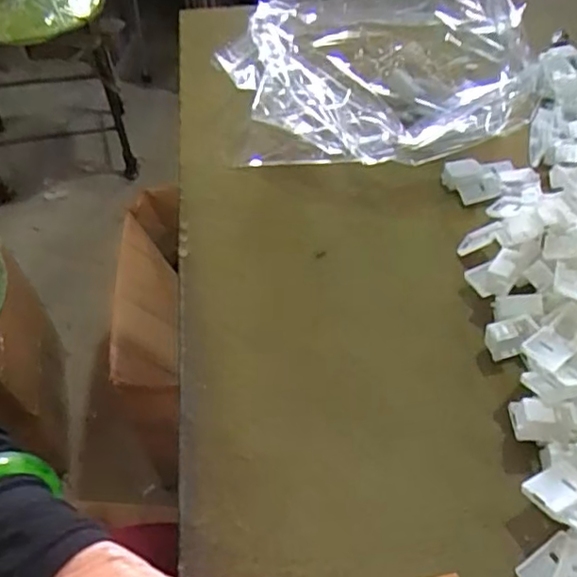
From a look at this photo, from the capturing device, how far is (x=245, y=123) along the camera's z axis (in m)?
0.448

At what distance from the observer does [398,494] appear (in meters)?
0.282

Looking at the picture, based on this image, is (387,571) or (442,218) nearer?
(387,571)

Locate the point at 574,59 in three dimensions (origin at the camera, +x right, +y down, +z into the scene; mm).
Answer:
(254, -203, 526)

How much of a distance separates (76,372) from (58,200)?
1.729 feet

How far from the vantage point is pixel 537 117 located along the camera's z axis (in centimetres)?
46.2

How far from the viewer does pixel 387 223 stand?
40.5cm

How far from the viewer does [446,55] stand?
0.476 meters

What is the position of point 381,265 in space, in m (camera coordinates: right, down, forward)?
(0.059, -0.015, 0.381)

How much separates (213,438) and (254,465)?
2.5 centimetres

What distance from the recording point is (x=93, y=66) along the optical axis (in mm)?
1524

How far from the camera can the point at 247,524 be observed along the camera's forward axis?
276 millimetres

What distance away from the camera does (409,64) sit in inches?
19.44

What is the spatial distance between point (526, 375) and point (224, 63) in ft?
1.051

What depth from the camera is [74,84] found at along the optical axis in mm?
1662

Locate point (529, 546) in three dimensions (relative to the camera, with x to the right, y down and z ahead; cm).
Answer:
(10.5, 11.3, 26.3)

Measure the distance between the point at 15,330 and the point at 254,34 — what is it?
2.376 feet

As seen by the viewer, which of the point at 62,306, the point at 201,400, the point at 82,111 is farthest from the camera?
the point at 82,111

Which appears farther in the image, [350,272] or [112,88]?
[112,88]

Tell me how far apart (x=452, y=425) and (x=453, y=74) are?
300mm

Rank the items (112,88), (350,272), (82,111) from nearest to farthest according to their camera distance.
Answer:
(350,272), (112,88), (82,111)

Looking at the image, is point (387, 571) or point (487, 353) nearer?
point (387, 571)

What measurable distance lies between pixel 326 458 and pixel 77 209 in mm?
1347
